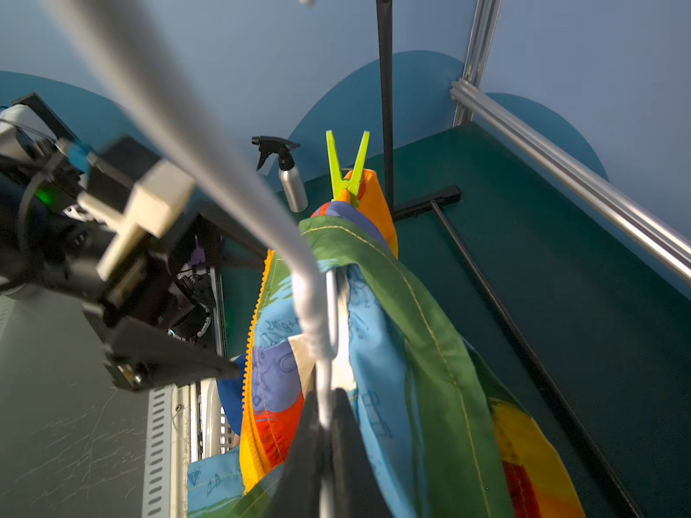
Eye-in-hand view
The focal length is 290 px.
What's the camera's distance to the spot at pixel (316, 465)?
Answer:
Approximately 68 millimetres.
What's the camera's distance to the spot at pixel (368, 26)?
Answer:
Approximately 571 millimetres.
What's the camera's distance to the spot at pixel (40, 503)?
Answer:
Approximately 413 millimetres.
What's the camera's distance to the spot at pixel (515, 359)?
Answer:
Approximately 478 millimetres.
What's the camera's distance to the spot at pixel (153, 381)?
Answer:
Approximately 194 millimetres.
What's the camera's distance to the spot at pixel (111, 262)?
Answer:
Approximately 165 millimetres.
